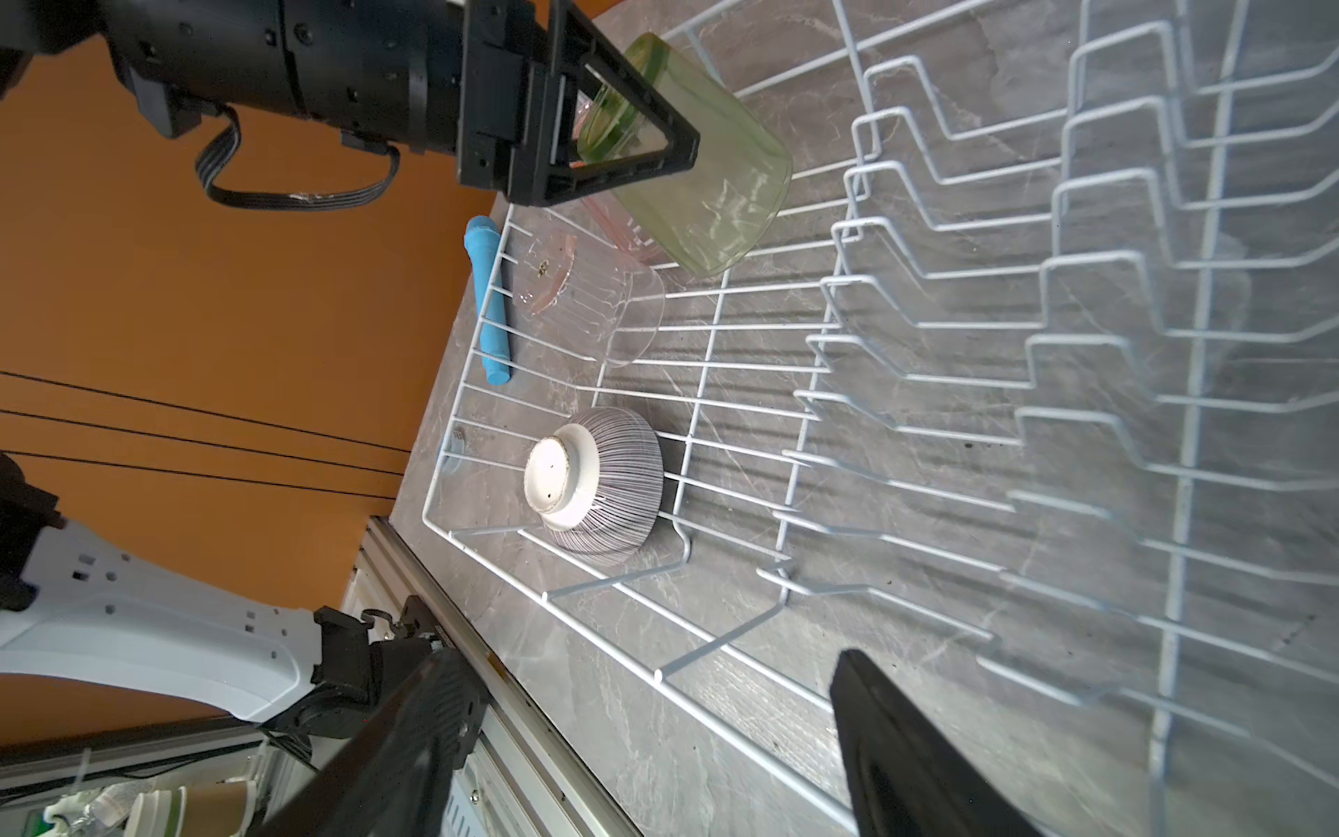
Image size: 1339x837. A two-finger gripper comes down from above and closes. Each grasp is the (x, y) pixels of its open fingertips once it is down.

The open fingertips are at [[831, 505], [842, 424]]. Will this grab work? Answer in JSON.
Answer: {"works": true}

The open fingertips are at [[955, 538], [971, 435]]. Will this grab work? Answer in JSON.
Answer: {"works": false, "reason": "off_balance"}

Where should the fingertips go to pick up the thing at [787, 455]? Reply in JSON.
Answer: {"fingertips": [[822, 487], [831, 437]]}

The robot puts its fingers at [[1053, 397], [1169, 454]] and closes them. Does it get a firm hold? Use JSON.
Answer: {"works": false, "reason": "slips"}

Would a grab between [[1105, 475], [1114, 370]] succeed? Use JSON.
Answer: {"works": true}

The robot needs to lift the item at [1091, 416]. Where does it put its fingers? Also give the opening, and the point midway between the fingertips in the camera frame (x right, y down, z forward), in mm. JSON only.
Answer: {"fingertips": [[1067, 462], [1149, 383]], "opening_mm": 42, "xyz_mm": [195, 8, 202]}

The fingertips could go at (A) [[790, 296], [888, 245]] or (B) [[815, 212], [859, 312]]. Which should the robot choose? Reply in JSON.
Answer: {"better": "A", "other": "slips"}

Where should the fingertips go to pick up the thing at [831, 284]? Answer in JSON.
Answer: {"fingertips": [[808, 291], [876, 255]]}

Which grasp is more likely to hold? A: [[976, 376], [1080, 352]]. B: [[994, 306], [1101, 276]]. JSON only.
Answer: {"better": "B", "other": "finger_hits_object"}

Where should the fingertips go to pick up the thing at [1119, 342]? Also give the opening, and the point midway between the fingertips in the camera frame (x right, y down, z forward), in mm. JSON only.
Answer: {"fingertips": [[1047, 402], [1050, 260]], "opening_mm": 67, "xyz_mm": [188, -34, 223]}

